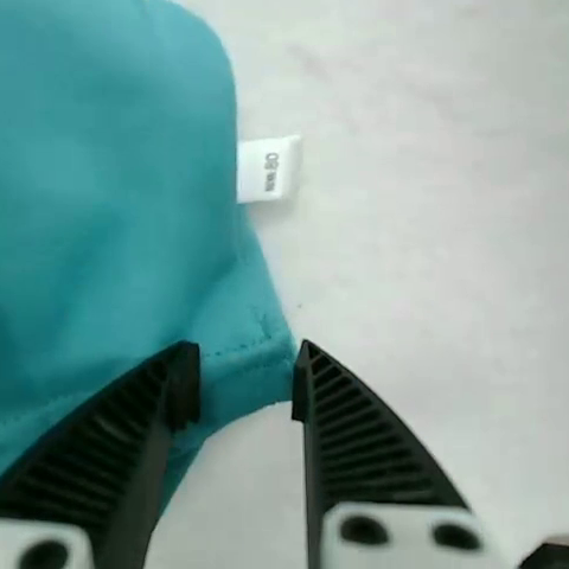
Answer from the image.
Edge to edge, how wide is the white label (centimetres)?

About 1.4 centimeters.

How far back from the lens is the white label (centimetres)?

About 12.5 centimeters.

